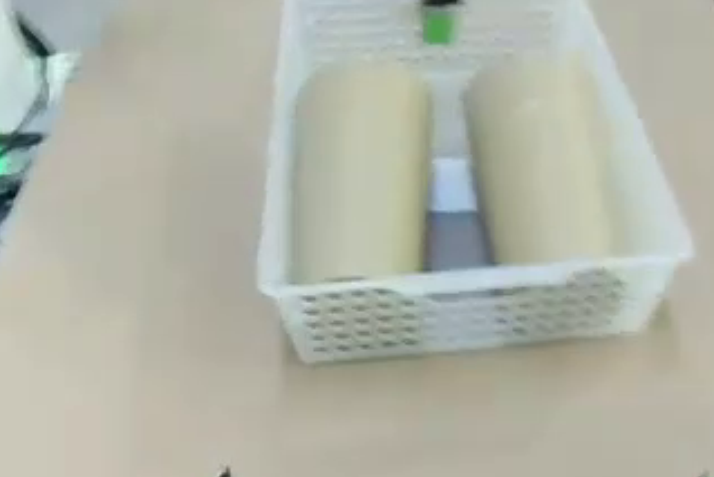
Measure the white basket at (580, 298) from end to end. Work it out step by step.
True size ≈ 21.1 cm
Edge pixels: (267, 180), (649, 146)
Size in pixels = sqrt((649 - 267)^2 + (180 - 146)^2) = 384 px
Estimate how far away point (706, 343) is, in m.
0.440
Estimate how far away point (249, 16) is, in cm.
70.2
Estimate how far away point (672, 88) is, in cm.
62.3
